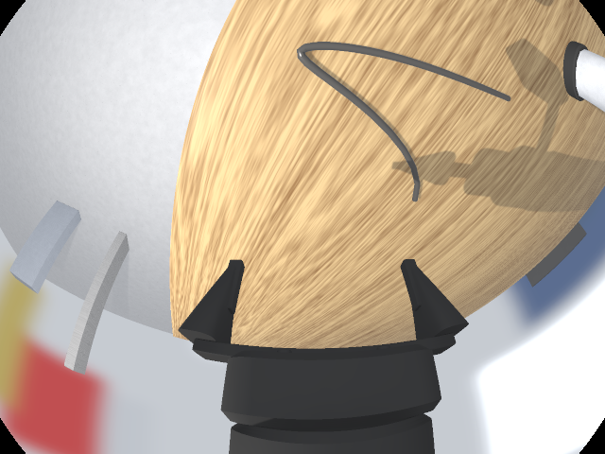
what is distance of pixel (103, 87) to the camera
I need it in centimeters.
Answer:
71.5
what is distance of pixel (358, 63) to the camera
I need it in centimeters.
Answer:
13.9
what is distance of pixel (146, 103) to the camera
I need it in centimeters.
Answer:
86.0
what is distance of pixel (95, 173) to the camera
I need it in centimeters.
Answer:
108.3
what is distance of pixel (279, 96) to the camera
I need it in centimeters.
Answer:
15.7
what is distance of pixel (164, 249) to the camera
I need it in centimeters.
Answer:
167.2
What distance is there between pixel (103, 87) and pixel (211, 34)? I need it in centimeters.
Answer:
71.7
